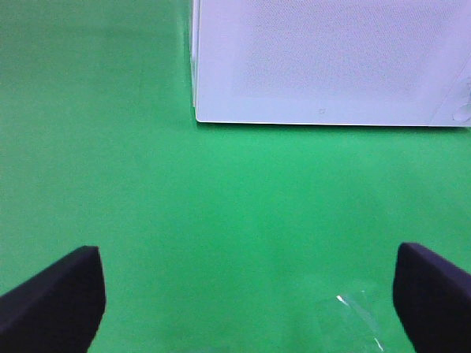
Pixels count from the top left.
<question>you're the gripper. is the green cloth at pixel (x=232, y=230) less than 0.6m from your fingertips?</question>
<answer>yes</answer>
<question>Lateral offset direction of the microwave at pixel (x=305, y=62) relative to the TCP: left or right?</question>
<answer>right</answer>
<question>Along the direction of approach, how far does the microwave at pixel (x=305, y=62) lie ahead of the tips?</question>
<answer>0.35m</answer>
